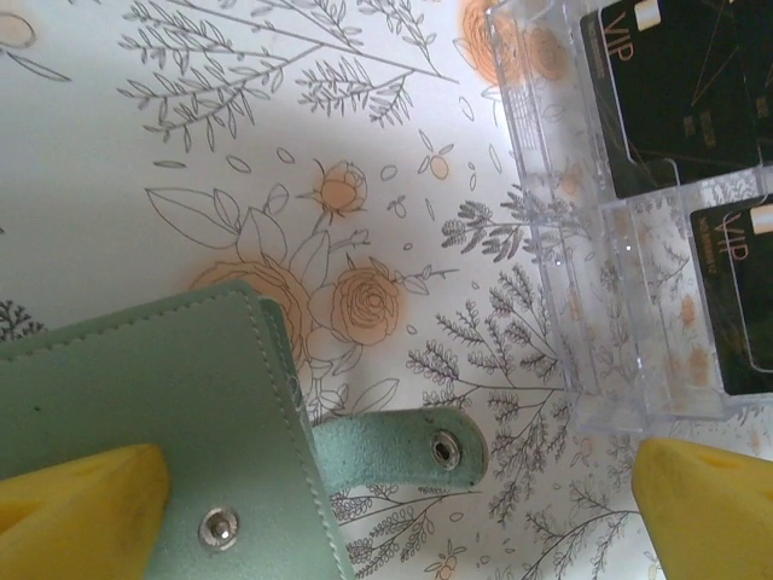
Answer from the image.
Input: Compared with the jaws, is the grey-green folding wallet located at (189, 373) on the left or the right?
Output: Left
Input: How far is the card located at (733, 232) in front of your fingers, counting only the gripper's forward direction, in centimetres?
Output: 12.4 cm
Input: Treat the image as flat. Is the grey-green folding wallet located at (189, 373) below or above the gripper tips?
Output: Above
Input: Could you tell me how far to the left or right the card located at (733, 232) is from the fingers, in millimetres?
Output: Right: 147 mm
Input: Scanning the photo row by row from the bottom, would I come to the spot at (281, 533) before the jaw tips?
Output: Yes
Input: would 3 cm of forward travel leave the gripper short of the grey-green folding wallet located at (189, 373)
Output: No
